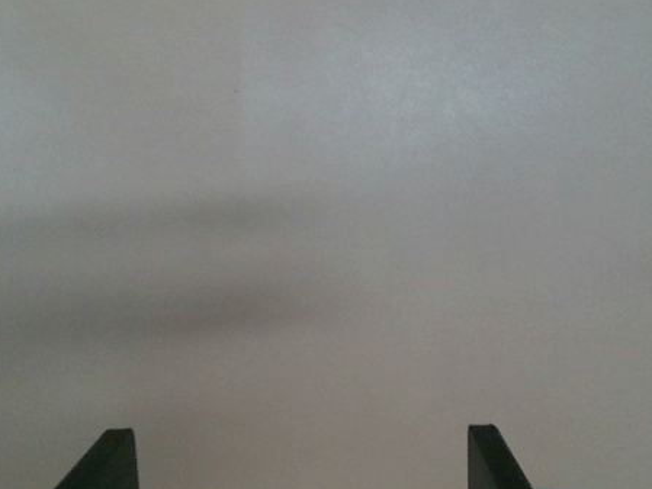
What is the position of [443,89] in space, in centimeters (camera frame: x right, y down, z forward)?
(11.2, -14.8, 52.8)

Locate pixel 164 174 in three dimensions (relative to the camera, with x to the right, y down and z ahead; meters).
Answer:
(-0.154, -0.067, 0.542)

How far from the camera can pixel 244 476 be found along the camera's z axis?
0.60m

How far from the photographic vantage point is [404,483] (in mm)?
602

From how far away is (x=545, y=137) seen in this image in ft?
1.76

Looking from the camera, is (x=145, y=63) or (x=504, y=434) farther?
(x=504, y=434)

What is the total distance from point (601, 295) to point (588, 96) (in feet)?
0.66

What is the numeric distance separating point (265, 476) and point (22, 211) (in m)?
0.36

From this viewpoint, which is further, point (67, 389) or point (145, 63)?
point (67, 389)

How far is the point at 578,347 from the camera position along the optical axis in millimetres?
575

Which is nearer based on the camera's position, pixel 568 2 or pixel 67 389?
pixel 568 2

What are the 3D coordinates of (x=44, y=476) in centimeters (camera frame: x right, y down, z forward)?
(-29.2, 24.1, 59.3)

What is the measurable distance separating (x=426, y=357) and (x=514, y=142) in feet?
0.76

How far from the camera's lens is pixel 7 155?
0.54 meters

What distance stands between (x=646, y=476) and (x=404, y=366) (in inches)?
11.72

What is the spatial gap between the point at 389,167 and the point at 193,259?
212mm

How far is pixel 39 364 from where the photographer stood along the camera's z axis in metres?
0.57

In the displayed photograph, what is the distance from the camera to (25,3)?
51.3 centimetres

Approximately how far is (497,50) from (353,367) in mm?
343

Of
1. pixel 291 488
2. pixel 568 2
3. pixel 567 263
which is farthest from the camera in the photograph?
pixel 291 488

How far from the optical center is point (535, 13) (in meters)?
0.52

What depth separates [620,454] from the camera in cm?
59.7

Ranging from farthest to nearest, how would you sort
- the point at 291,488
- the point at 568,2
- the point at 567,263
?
the point at 291,488
the point at 567,263
the point at 568,2
